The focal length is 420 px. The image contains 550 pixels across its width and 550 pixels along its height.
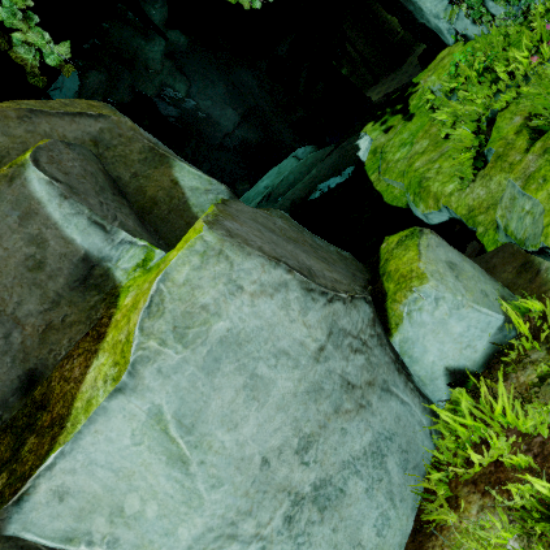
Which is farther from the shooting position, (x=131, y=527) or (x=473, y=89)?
(x=473, y=89)

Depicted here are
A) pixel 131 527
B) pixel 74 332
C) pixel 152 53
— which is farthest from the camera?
pixel 152 53

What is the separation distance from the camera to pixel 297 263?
2.88 m

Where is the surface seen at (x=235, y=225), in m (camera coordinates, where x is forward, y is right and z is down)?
(2.80, -0.26, -0.34)

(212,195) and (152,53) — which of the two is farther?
(152,53)

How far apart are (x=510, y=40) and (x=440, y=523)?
639 centimetres

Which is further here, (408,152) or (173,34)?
(173,34)

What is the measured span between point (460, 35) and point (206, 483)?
811 centimetres

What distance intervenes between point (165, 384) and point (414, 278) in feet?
6.80

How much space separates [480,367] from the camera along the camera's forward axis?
11.4ft

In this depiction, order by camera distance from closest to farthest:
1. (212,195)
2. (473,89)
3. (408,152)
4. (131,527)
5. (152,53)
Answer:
(131,527), (212,195), (473,89), (408,152), (152,53)

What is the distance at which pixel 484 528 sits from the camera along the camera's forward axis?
8.56 feet

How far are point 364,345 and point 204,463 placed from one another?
1.34 m

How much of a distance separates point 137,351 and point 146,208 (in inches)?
68.4

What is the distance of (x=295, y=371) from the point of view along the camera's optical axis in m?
2.55

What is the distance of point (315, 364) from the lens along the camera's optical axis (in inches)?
104

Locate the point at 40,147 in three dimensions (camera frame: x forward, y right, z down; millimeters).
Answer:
(2815, -1554, -862)

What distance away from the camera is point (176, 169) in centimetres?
378

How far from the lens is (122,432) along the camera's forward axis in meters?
2.19

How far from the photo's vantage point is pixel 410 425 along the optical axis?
3.14 m

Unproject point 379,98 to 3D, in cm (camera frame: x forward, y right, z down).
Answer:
(3323, 875, -1487)

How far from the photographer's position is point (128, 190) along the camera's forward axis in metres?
3.59

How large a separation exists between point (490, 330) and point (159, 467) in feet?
8.76
